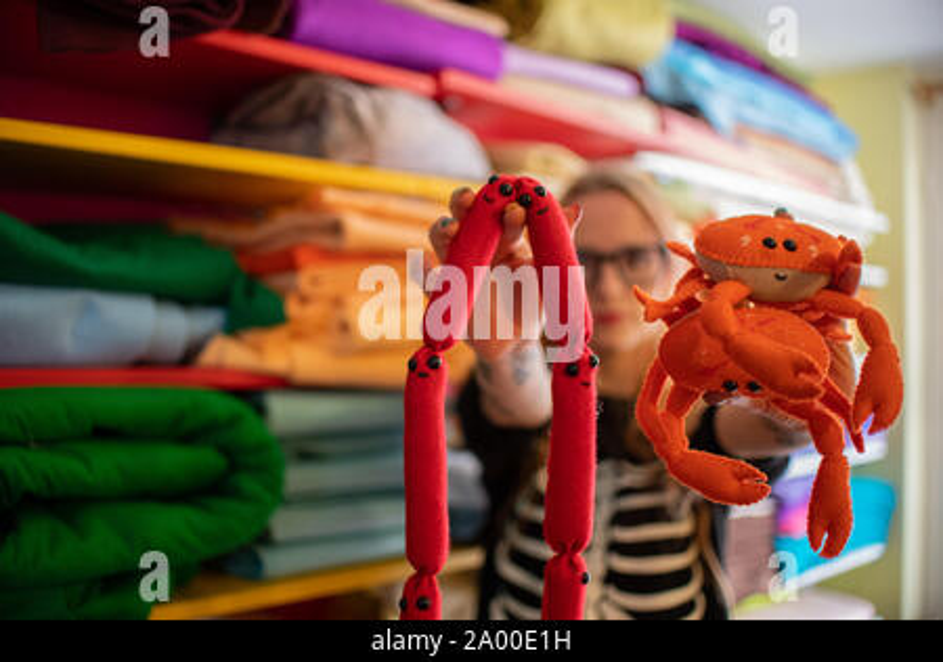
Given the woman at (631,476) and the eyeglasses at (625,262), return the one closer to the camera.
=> eyeglasses
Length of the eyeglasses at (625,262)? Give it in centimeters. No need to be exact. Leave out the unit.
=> 12
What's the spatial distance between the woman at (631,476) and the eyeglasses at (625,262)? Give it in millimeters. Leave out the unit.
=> 455
